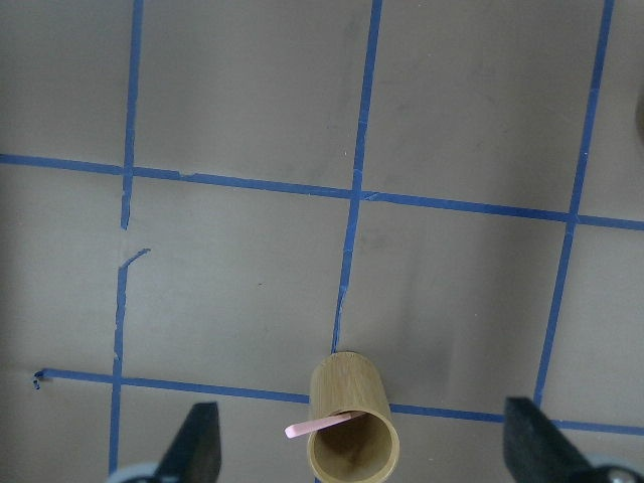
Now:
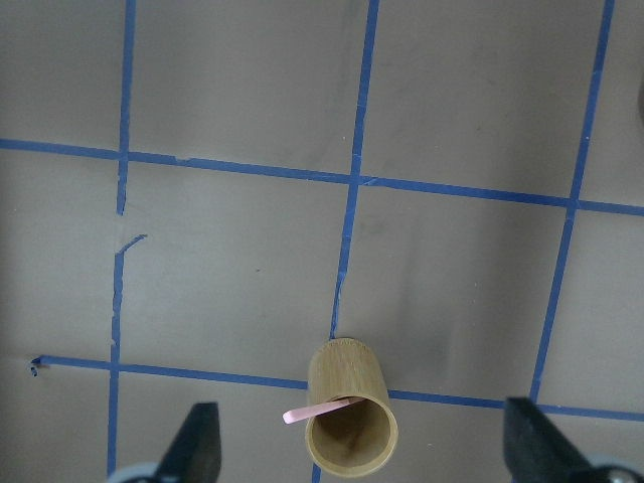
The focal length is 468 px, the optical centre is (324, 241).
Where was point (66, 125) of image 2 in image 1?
[72, 141]
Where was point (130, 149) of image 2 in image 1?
[135, 164]
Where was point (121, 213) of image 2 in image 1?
[125, 228]
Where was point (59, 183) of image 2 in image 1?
[64, 198]
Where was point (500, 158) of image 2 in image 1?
[500, 173]
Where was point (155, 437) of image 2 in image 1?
[156, 451]
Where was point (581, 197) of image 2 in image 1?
[580, 212]
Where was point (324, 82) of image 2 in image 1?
[326, 99]
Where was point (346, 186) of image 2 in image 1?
[348, 201]
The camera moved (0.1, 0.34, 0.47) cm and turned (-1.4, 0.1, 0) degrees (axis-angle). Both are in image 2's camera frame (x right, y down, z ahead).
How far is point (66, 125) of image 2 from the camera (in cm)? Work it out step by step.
In image 1: (72, 141)
Lens distortion: small
With the camera's turn undone = (72, 141) rotated by (1.4, -0.1, 0) degrees = (70, 129)
Parallax in x = 70 - 66 = 4 px, too small to triangulate
Depth by eye: about 48.7 cm
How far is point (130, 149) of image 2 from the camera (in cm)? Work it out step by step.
In image 1: (135, 164)
Lens distortion: small
With the camera's turn undone = (135, 164) rotated by (1.4, -0.1, 0) degrees = (133, 152)
Parallax in x = 133 - 130 = 3 px, too small to triangulate
Depth by eye: about 49.1 cm
